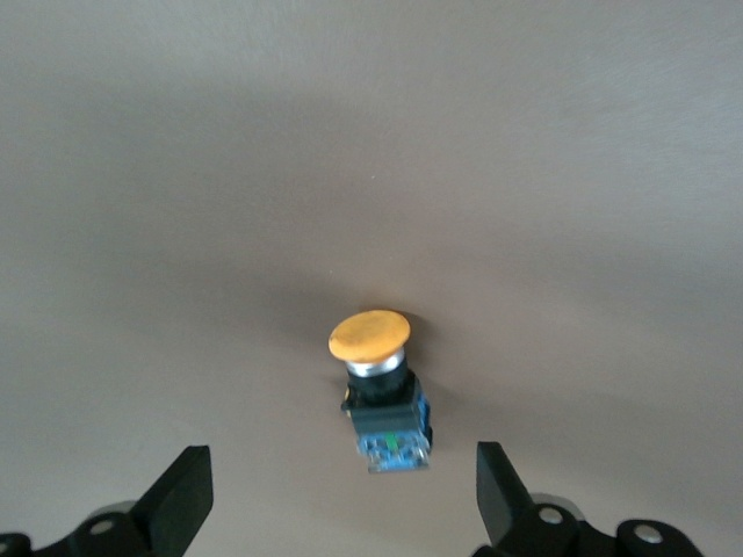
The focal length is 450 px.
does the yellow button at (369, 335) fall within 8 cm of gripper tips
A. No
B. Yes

B

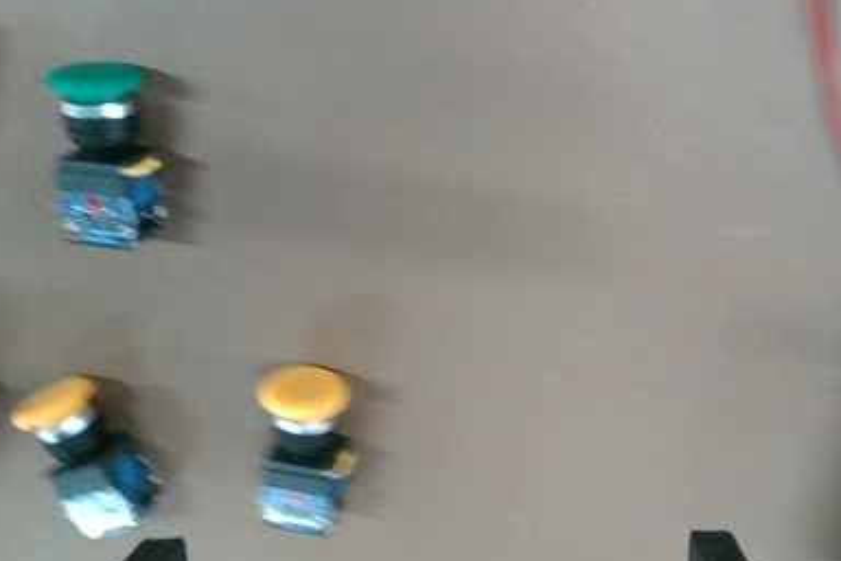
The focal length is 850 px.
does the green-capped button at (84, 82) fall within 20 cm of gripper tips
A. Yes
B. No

B

